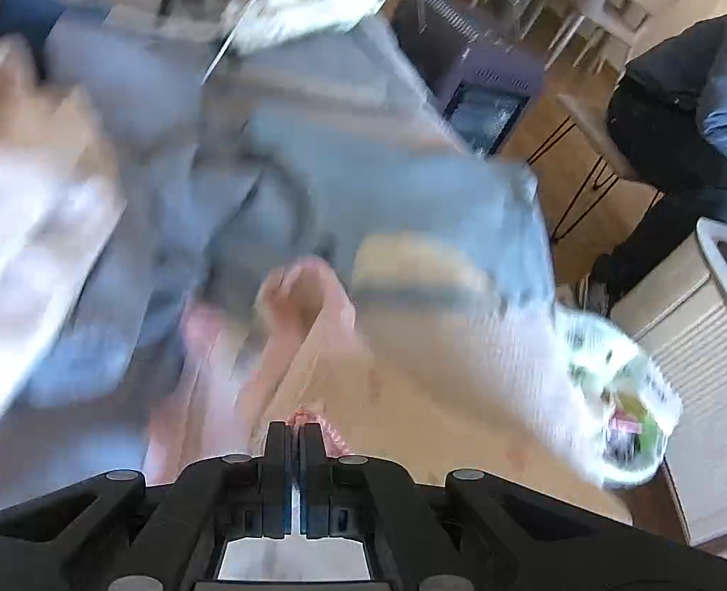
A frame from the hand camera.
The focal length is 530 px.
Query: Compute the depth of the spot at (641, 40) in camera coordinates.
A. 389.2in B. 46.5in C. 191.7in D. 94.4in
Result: D. 94.4in
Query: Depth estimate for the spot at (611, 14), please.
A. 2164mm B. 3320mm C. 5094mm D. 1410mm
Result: A. 2164mm
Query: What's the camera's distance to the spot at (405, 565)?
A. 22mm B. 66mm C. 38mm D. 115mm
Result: B. 66mm
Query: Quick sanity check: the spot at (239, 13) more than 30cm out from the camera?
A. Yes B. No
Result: A. Yes
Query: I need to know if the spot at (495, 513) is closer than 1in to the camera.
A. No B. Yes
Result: A. No
